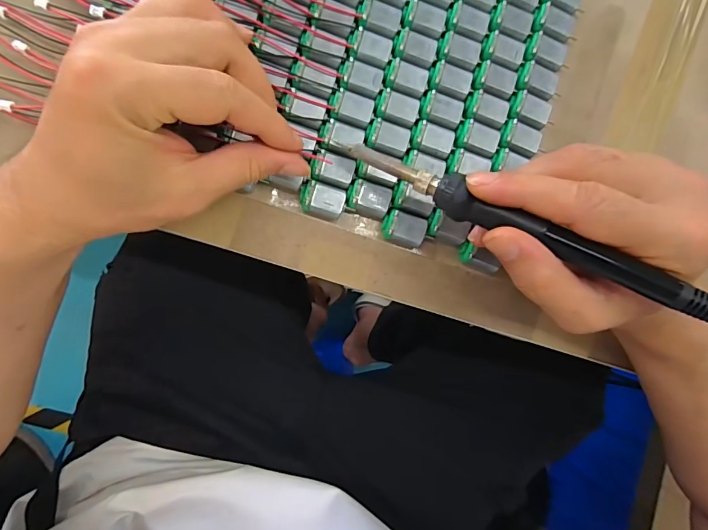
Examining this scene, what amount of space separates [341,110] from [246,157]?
0.075 m

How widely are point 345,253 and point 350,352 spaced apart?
602 mm

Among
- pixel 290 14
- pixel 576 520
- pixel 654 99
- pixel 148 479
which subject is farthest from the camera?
pixel 576 520

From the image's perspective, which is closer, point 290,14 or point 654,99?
point 290,14

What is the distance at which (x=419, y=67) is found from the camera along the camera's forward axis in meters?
0.255

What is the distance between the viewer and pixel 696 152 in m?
0.292

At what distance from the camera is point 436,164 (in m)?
0.257

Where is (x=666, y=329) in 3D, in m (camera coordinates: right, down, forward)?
(0.170, 0.035, 0.225)

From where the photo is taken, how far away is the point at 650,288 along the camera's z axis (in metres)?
0.179

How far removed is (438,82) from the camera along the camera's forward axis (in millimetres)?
256

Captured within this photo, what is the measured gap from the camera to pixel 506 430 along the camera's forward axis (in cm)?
46.0

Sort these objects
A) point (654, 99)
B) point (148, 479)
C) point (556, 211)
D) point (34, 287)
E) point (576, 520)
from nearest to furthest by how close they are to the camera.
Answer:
point (556, 211) → point (34, 287) → point (654, 99) → point (148, 479) → point (576, 520)

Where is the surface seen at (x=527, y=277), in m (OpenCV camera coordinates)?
(0.080, 0.006, 0.189)

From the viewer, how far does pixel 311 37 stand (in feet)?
0.804

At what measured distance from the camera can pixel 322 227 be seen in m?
0.265

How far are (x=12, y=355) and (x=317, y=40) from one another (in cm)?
25.7

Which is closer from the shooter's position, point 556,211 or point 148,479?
point 556,211

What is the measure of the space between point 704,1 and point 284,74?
307 millimetres

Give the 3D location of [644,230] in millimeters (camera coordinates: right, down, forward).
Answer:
(121, -14, 172)

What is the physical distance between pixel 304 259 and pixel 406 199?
75 millimetres

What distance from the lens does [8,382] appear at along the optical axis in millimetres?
250

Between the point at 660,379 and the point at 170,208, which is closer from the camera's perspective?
the point at 170,208

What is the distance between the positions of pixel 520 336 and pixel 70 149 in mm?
275
